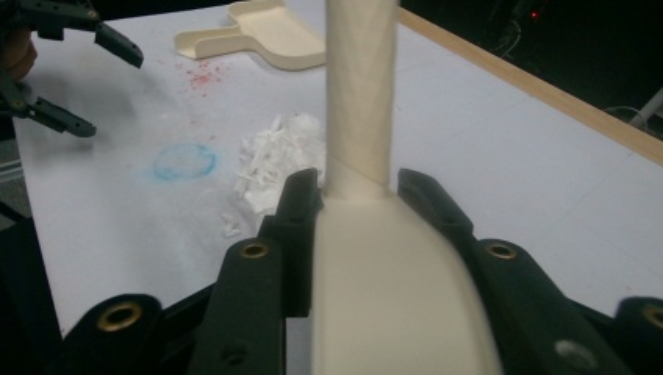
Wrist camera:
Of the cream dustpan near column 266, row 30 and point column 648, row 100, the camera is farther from point column 648, row 100.
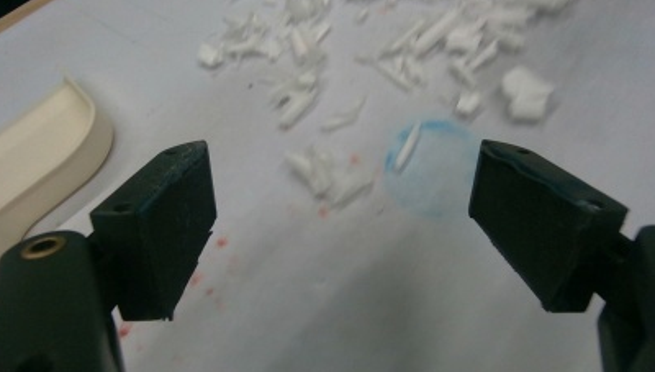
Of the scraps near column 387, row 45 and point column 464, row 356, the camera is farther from the scraps near column 387, row 45.
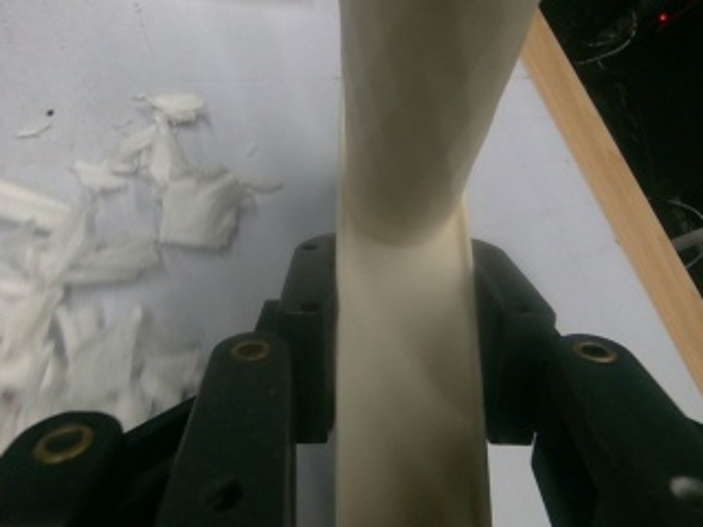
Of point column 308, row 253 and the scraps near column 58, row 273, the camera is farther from the scraps near column 58, row 273.
